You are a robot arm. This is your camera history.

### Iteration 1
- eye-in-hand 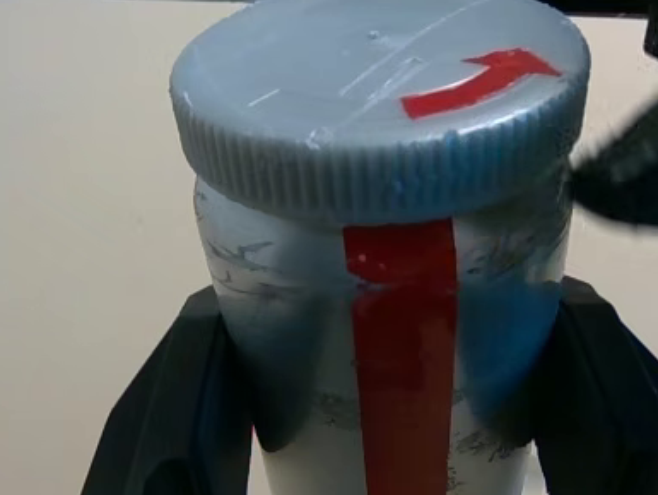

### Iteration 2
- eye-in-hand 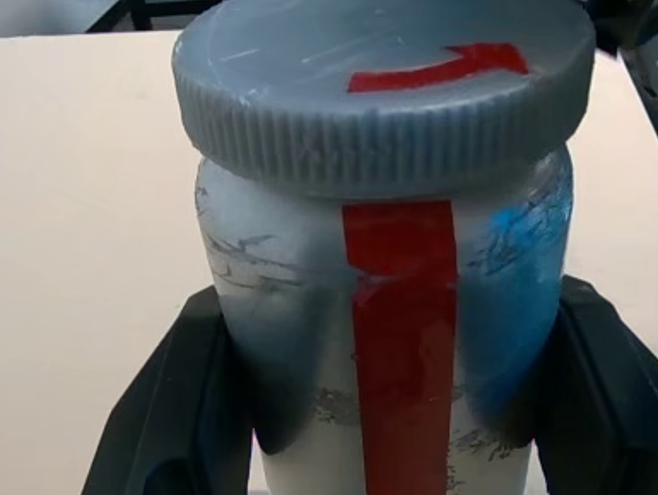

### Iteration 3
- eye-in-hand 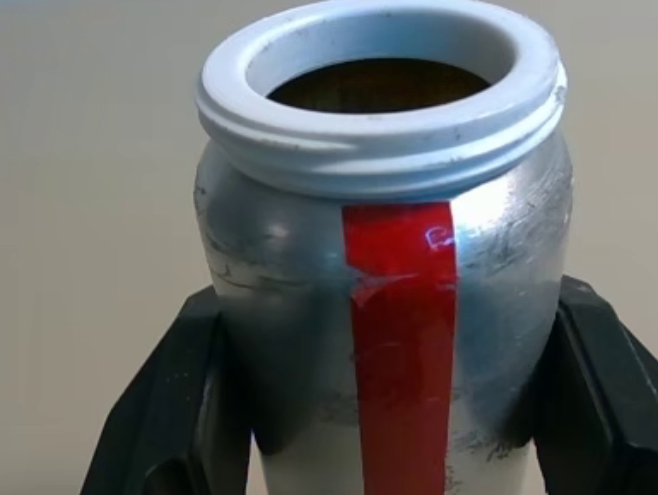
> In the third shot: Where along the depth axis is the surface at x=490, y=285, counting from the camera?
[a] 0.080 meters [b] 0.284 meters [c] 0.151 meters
a
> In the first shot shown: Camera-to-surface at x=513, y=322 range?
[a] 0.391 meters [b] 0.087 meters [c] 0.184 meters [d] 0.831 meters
b
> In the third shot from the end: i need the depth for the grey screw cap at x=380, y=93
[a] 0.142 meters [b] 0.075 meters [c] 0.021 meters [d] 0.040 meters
b
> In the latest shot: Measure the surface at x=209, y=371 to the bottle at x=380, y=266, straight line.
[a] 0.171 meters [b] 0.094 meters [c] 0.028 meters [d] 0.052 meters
c
